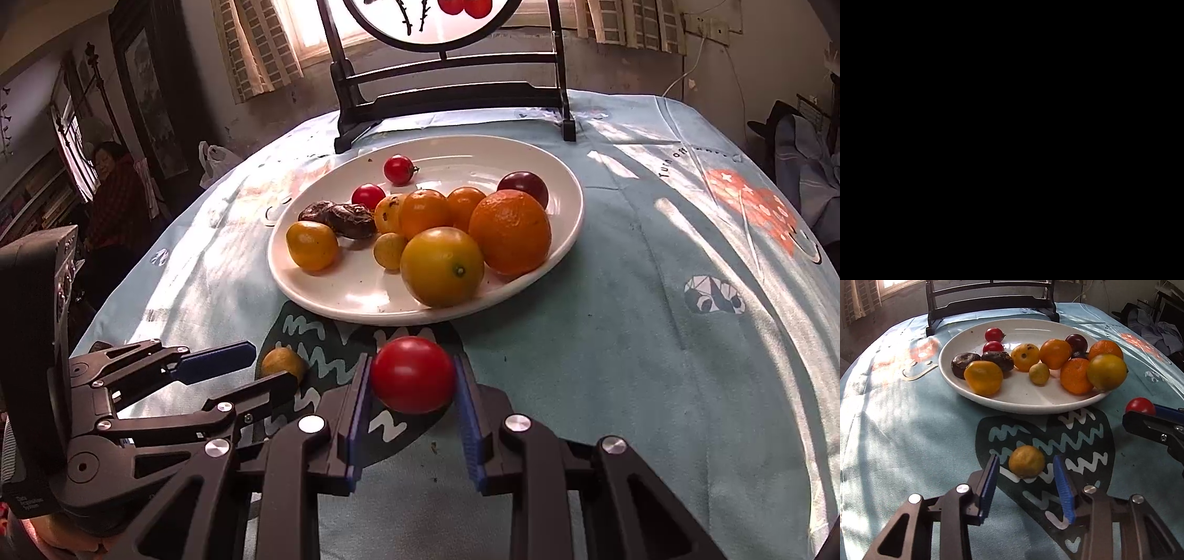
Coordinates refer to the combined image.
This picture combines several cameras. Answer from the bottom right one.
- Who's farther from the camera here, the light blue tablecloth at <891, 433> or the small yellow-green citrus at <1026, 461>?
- the light blue tablecloth
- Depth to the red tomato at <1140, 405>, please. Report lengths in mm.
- 102 mm
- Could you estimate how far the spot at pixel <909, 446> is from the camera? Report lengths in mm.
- 149 mm
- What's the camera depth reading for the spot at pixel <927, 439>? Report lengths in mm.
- 156 mm
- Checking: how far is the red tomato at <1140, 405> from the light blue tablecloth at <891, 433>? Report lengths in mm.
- 254 mm
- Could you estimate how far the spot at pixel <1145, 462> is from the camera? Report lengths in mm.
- 132 mm
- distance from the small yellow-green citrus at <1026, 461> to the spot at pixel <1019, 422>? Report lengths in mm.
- 54 mm
